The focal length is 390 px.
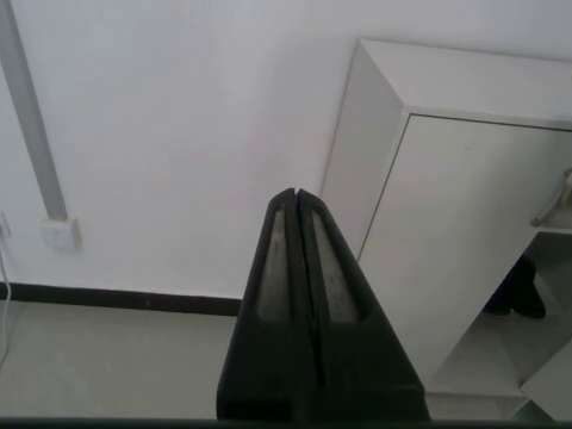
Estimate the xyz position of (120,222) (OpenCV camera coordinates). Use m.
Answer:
(-0.349, 0.016, 0.803)

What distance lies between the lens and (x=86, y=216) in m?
0.79

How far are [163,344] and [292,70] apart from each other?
2.237 ft

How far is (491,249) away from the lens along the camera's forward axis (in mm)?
538

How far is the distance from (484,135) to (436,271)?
8.26 inches

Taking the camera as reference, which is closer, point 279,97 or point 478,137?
point 478,137

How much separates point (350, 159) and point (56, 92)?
0.50 metres

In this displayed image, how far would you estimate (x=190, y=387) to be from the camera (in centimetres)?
85.4

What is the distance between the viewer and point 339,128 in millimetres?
676

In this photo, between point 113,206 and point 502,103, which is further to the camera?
point 113,206

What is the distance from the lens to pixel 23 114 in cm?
63.3

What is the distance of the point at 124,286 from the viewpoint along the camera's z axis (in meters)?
0.92

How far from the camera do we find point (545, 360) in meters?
0.80

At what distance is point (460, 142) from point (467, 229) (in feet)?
0.45

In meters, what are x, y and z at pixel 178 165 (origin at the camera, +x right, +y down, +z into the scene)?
(-0.204, -0.093, 0.725)

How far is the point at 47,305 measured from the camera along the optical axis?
36.85 inches

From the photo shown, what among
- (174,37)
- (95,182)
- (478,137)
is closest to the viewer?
(478,137)
